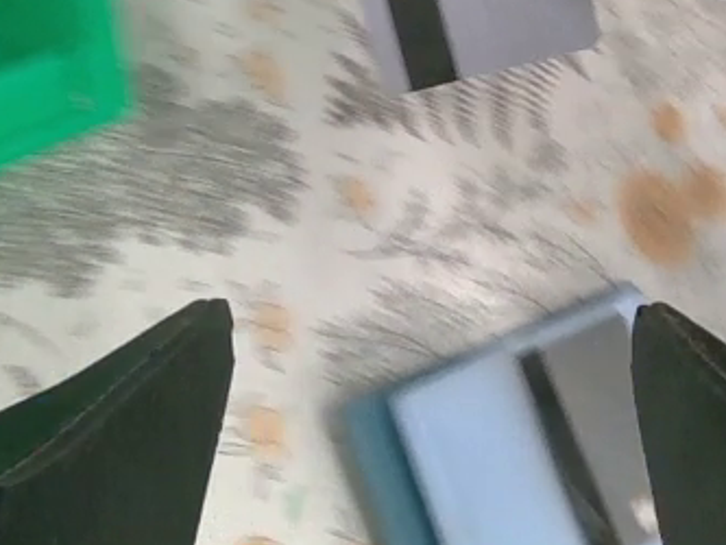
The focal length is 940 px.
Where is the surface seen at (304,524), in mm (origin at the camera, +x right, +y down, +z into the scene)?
(-18, 81, 311)

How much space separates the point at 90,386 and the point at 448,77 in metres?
0.134

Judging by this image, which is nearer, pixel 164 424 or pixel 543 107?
pixel 164 424

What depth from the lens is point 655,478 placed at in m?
0.134

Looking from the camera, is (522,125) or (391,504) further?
(522,125)

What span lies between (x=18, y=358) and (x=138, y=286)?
0.042m

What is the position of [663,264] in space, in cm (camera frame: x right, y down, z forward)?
(13.7, -0.4, 41.5)

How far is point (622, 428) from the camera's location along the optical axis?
0.361 meters

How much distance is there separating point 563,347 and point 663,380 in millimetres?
235

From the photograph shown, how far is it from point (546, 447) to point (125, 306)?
0.520 feet

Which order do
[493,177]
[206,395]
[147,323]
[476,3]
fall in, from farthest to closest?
[493,177]
[147,323]
[476,3]
[206,395]

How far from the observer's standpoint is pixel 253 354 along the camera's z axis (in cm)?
32.0

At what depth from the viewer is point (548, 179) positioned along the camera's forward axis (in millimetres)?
399

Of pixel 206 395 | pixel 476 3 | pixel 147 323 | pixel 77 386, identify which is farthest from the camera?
pixel 147 323

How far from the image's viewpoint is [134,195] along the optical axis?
12.46 inches

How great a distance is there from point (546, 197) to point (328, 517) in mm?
165

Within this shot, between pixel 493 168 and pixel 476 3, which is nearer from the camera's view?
pixel 476 3

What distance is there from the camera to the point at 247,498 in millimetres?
306

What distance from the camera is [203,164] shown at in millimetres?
330

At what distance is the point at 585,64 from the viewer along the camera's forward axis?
0.430 meters

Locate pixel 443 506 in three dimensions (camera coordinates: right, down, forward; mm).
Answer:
(27, 76, 312)

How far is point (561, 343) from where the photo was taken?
1.183 ft

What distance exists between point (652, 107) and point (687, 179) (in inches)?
1.53
